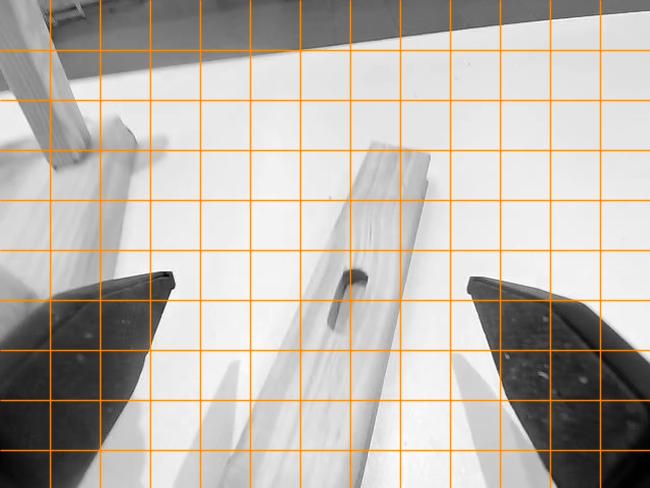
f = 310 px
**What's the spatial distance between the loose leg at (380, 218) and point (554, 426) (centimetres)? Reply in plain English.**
Approximately 10.0 centimeters.

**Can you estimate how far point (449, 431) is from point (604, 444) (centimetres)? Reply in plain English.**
Roughly 6.0 centimeters in a straight line.

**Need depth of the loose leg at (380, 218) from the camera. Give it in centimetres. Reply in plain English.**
Depth: 14.5 centimeters.

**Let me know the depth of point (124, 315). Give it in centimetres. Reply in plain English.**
7.7 centimeters, roughly.

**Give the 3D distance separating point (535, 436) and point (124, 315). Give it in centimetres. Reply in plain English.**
Estimated: 10.1 centimeters.

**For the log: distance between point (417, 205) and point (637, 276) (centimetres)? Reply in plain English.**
Looks like 10.2 centimeters.

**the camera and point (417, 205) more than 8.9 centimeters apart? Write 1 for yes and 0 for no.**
1

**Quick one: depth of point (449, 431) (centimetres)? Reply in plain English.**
That's 10.7 centimeters.

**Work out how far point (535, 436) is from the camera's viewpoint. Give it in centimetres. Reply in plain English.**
6.9 centimeters or so.

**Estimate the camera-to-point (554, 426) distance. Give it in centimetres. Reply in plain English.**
Point (554, 426) sits about 6.4 centimeters away.

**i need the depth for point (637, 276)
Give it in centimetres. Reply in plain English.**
About 13.8 centimeters.

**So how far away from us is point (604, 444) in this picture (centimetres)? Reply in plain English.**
It's about 5.3 centimeters away.

